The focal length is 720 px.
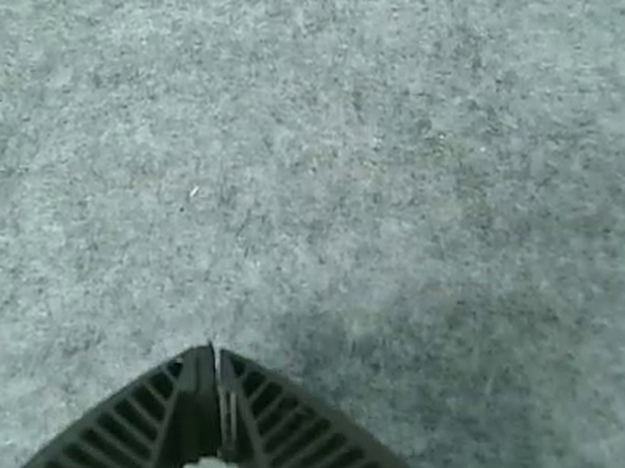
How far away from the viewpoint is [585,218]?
0.185 meters

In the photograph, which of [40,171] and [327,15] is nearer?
[40,171]

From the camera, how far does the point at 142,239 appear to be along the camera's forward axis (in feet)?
0.603

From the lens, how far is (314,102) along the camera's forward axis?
201 mm

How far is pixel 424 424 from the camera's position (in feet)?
0.538

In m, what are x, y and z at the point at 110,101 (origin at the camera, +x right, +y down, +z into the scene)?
(-0.057, -0.038, 0.202)

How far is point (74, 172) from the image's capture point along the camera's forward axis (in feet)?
0.630

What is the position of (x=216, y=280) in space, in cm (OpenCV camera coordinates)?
(-2.4, 1.2, 17.9)

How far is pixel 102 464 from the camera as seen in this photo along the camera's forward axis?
0.097 metres

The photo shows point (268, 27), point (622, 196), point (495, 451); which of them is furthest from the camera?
point (268, 27)

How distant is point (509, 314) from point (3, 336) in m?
0.123

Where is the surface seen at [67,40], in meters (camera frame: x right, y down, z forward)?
(-0.073, -0.058, 0.211)

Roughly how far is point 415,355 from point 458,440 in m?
0.021

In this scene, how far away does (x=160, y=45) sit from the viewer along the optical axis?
0.688 feet

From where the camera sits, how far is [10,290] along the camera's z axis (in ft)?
0.584

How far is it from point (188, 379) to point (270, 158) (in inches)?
3.43

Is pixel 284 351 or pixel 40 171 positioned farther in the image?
pixel 40 171

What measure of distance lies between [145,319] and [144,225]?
26mm

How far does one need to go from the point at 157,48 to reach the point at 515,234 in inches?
4.47

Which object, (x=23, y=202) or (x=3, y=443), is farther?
(x=23, y=202)

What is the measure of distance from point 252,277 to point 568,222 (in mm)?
80

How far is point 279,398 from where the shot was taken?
0.371 feet

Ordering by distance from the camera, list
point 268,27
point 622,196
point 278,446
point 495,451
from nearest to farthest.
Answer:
point 278,446 < point 495,451 < point 622,196 < point 268,27
